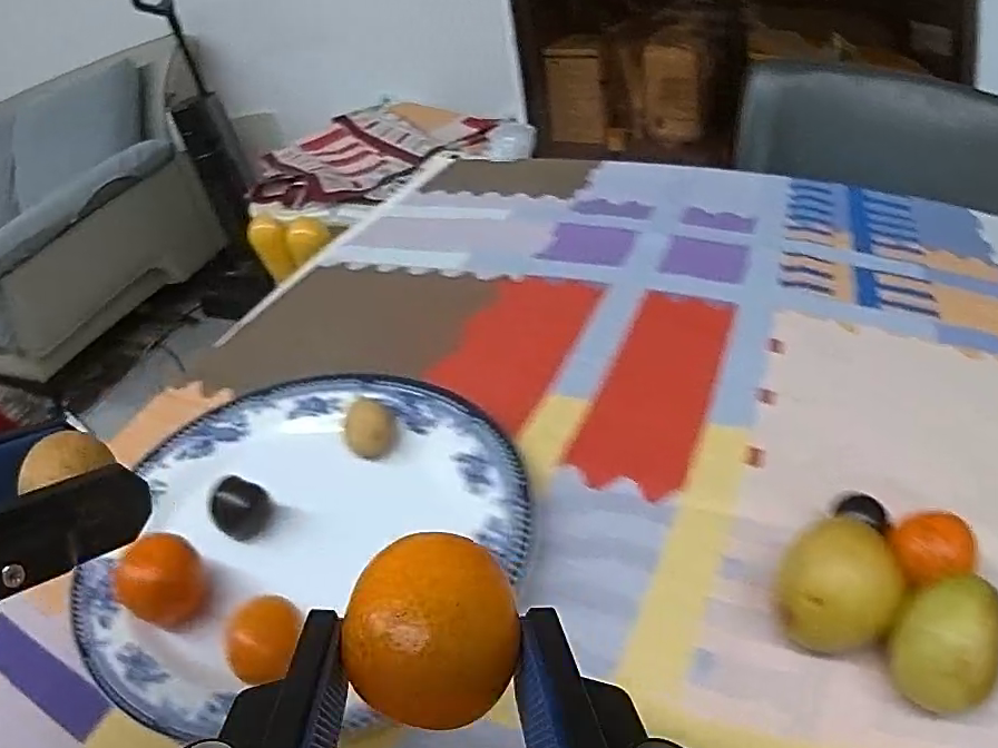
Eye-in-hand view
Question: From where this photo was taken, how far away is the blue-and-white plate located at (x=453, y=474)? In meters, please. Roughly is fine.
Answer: The blue-and-white plate located at (x=453, y=474) is at a depth of 0.32 meters.

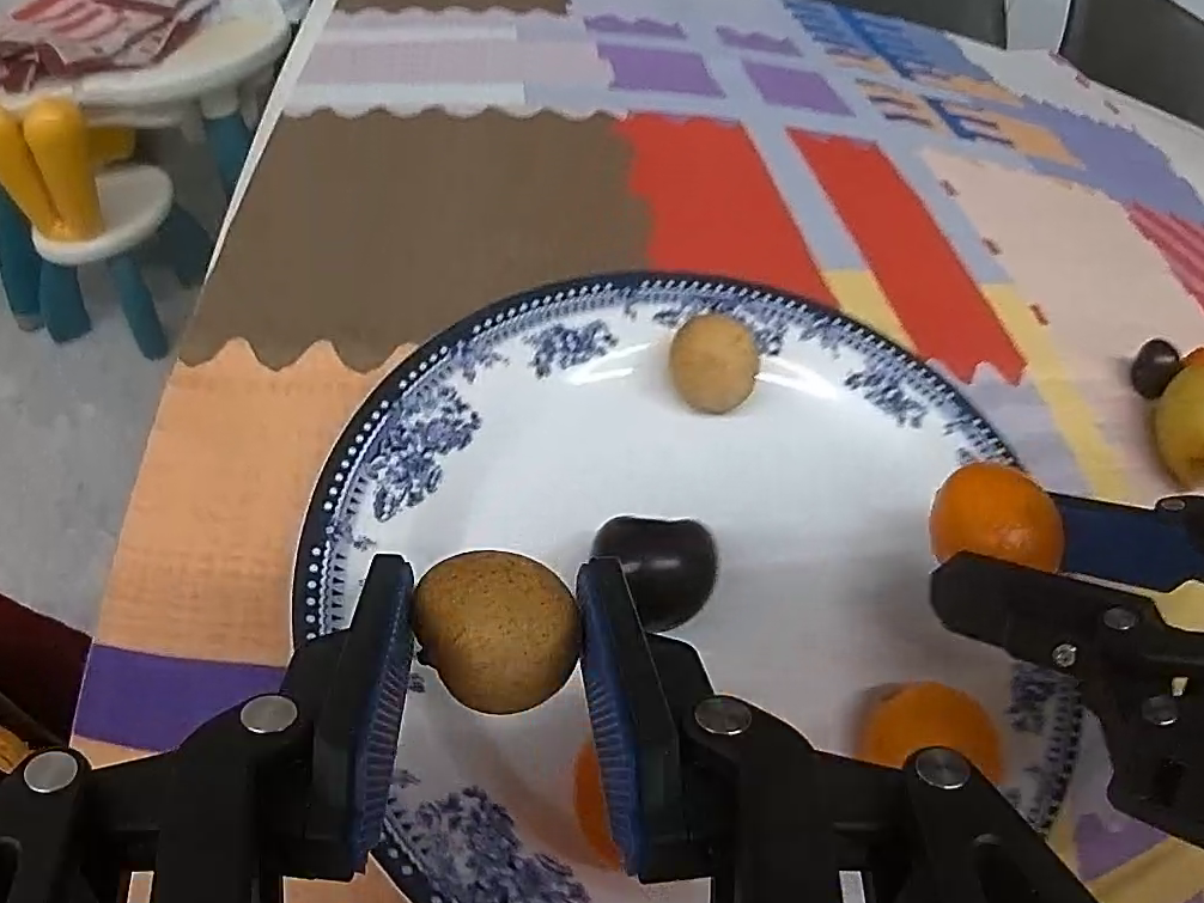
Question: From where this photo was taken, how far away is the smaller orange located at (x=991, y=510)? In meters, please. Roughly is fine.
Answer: The smaller orange located at (x=991, y=510) is at a depth of 0.15 meters.

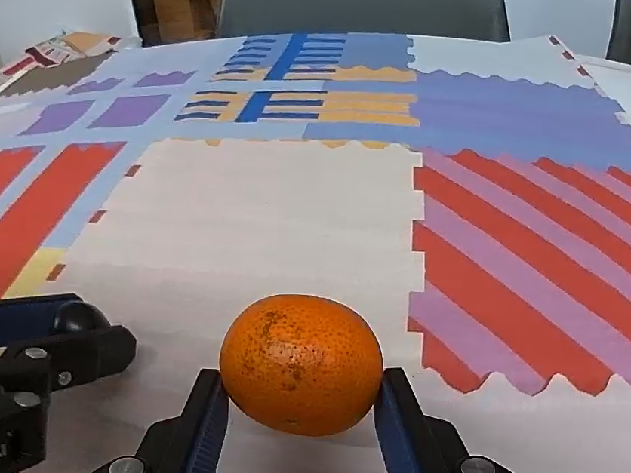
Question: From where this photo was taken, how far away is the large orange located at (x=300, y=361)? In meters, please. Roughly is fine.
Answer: The large orange located at (x=300, y=361) is at a depth of 0.10 meters.

